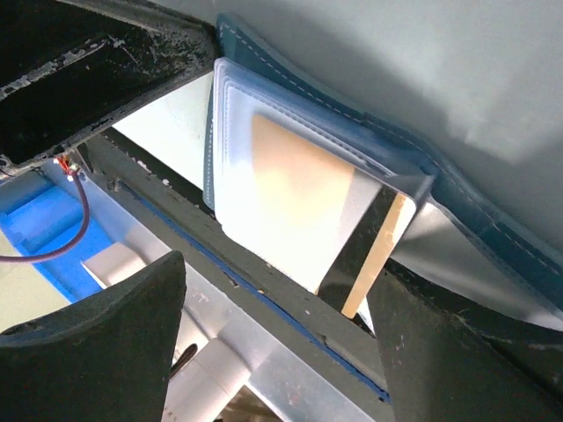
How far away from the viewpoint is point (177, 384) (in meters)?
0.487

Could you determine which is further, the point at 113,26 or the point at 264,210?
the point at 264,210

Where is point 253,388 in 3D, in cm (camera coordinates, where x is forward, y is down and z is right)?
(61.5, 29.0, -4.5)

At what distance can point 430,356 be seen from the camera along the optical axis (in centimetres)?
8.6

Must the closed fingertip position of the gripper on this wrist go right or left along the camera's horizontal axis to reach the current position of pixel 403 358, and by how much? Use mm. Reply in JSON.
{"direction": "right", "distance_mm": 36}

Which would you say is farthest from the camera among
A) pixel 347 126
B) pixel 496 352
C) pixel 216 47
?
pixel 216 47

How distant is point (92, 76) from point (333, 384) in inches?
10.26

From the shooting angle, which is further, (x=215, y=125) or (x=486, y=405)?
(x=215, y=125)

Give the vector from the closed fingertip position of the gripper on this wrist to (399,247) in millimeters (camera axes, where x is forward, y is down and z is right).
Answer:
(-18, -5, 43)

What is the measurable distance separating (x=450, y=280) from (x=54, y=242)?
2.016 feet

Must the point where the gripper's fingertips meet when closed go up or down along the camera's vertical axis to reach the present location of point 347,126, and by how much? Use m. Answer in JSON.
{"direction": "up", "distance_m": 0.041}

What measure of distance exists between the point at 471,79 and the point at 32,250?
64.9 cm

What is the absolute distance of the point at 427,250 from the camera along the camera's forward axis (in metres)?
0.122

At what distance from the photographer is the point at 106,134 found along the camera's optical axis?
0.287 metres

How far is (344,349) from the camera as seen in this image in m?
0.229

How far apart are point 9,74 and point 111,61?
32 mm

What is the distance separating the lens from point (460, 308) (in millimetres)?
88

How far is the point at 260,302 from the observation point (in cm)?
28.0

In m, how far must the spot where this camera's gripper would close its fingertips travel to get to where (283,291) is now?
0.096

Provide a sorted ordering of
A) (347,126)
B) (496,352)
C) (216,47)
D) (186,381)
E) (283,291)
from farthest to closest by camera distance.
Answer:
(186,381)
(283,291)
(216,47)
(347,126)
(496,352)

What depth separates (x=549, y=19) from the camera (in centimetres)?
6.6

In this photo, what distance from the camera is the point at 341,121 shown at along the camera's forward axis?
0.340 ft

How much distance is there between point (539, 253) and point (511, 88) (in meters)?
0.044

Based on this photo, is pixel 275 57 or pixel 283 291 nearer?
pixel 275 57

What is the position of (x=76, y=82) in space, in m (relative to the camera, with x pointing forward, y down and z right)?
(0.122, -0.042, -0.067)

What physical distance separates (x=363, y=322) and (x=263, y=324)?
13.2 centimetres

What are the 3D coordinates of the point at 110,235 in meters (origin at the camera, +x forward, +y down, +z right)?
(0.599, 0.039, -0.273)
